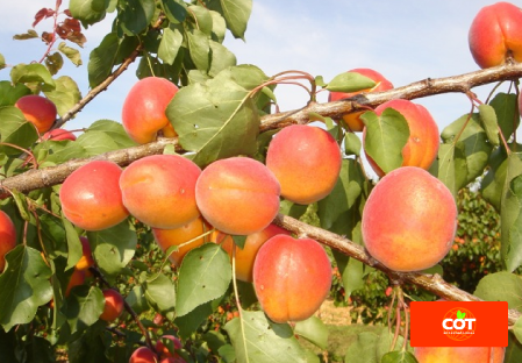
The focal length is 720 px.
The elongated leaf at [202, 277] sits 39.8 centimeters from the camera.
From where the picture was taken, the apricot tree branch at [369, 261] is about 40.3 centimeters away.
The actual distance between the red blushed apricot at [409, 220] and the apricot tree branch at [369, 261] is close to 4.3 centimeters.
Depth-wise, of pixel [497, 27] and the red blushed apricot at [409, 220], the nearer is the red blushed apricot at [409, 220].
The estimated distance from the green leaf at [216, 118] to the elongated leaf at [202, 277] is 9.3 centimeters.
